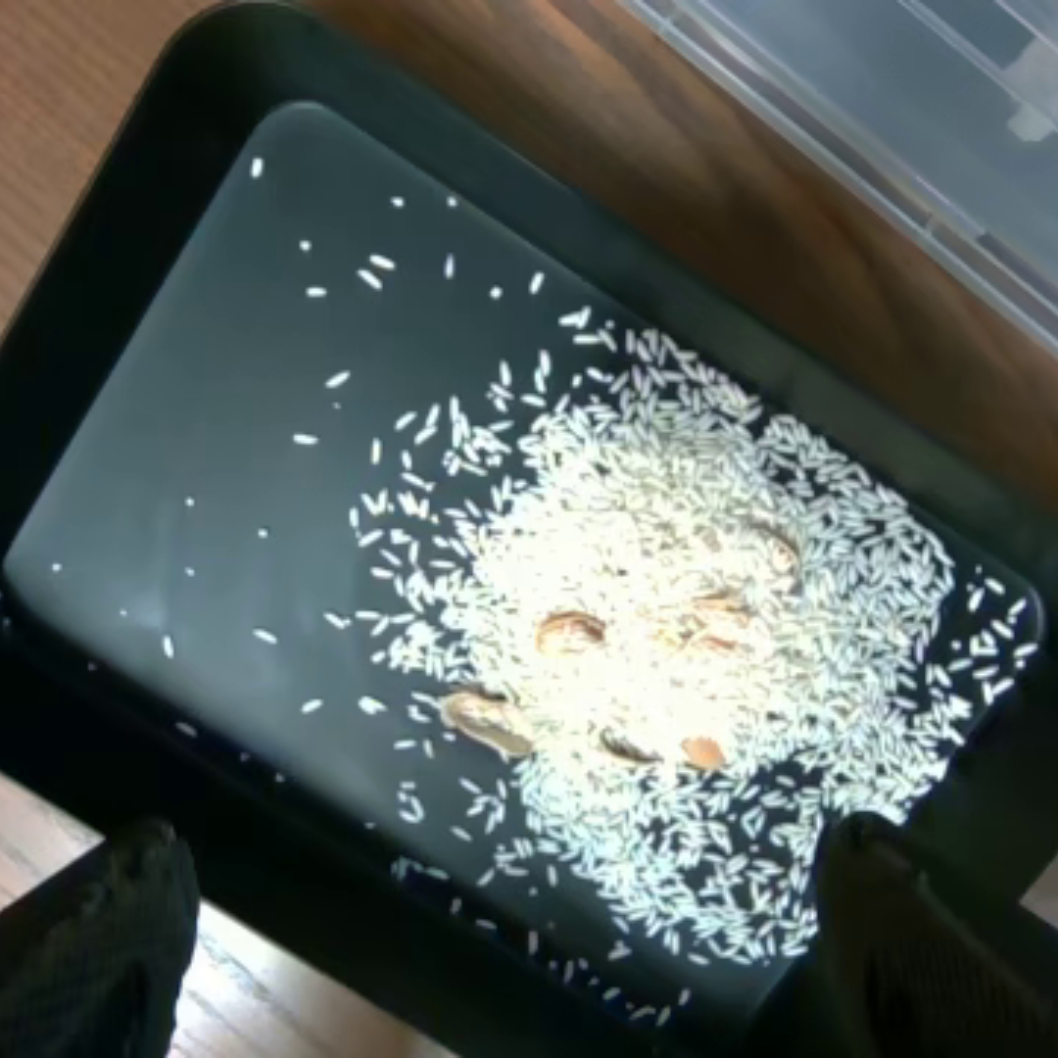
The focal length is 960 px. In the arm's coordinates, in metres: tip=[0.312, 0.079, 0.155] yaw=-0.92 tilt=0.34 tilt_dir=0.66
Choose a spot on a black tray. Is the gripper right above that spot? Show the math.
Black tray: at (39, 680)
Going straight down, the gripper lands at: (494, 585)
Offset right in the image ~ -0.125 m
Offset up in the image ~ -0.028 m
Image right, in the arm's axes = (cos(yaw), sin(yaw)) = (cos(-0.92), sin(-0.92)) = (0.606, -0.796)
Image up, in the arm's axes = (-sin(yaw), cos(yaw)) = (0.796, 0.606)
Move = offset right * image right + offset up * image up = -0.125 * (0.606, -0.796) + (-0.028) * (0.796, 0.606) = (-0.098, 0.083) m
Goal = tip + move = (0.312, 0.079) + (-0.098, 0.083) = (0.214, 0.162) m
Length of the move = sqrt((-0.098)**2 + 0.083**2) = 0.128 m
Lined up (within 0.02 m)? 0.128 >= 0.02, so no
